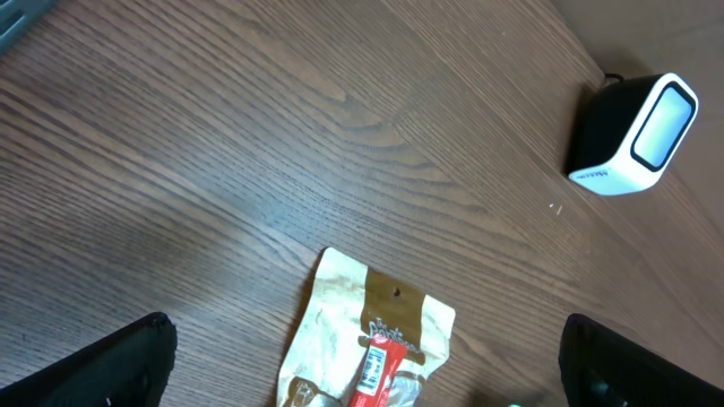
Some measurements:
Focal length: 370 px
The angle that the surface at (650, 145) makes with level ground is 17 degrees.
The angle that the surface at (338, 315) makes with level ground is 18 degrees.
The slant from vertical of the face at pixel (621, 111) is 7 degrees.
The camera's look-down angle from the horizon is 62 degrees.
